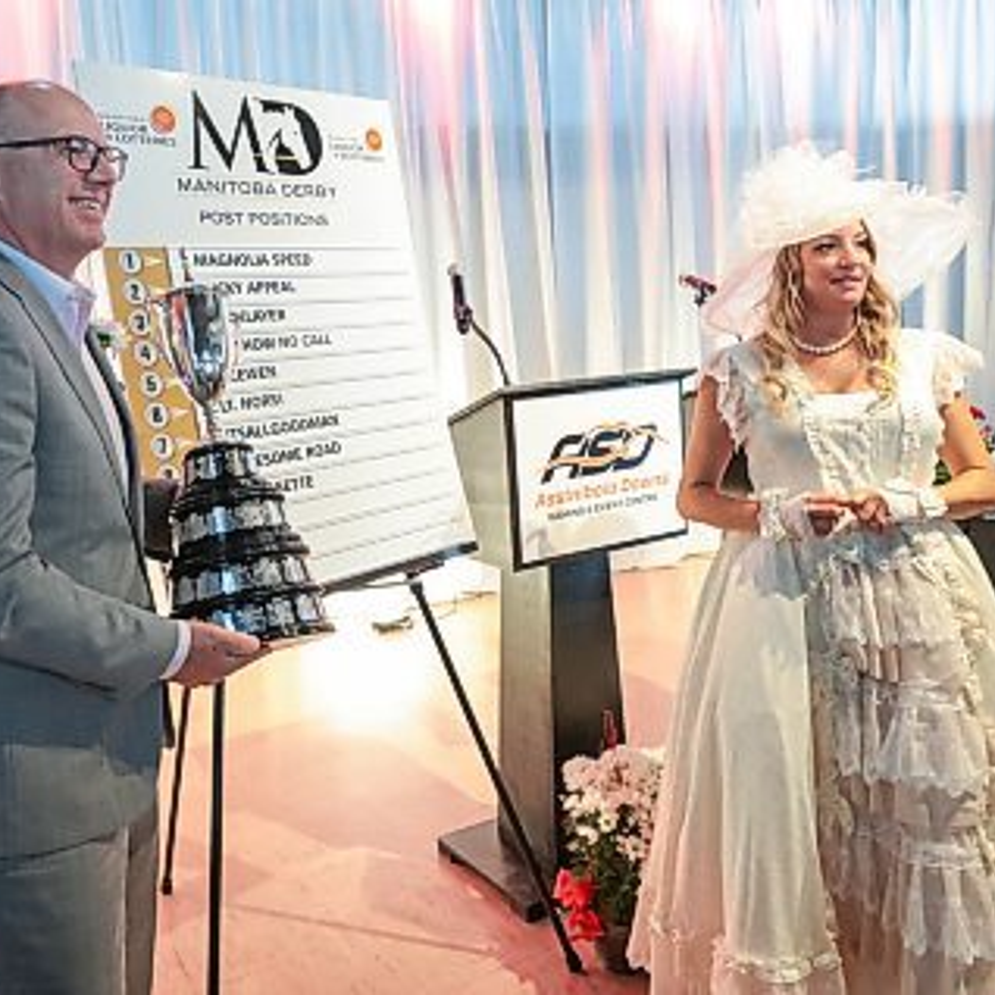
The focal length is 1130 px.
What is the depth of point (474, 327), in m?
2.396
